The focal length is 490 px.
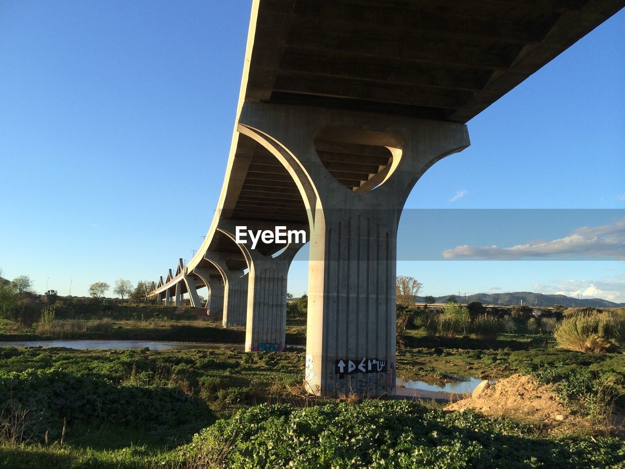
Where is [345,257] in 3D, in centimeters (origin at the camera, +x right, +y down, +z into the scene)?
(106, 72, 1570)

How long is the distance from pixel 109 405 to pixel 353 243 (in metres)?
8.72

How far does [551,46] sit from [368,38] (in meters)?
4.41

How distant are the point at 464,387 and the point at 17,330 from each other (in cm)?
3819

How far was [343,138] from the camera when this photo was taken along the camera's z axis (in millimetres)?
18141

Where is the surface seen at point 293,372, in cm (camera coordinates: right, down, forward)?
(-76, 557, 1994)

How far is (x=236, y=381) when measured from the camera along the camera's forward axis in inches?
590

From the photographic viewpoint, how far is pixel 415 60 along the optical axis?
13.1 meters

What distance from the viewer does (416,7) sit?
1112 centimetres

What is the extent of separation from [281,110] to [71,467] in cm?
1238

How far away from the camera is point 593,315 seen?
1217 inches

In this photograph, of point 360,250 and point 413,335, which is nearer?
point 360,250

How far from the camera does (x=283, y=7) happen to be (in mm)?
10461

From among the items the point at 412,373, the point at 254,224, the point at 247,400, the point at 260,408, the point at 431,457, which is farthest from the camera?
the point at 254,224

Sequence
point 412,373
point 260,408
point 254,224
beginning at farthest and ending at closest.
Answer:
point 254,224
point 412,373
point 260,408

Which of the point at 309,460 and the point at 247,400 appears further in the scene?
the point at 247,400

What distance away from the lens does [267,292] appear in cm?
3647

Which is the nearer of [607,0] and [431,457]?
[431,457]

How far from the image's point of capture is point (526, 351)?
30.8 m

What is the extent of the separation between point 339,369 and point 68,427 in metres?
8.48

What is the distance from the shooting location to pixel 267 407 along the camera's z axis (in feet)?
22.9

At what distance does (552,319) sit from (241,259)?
36.3 m

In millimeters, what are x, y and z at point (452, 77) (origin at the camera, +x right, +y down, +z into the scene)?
(4084, -4553, 14375)
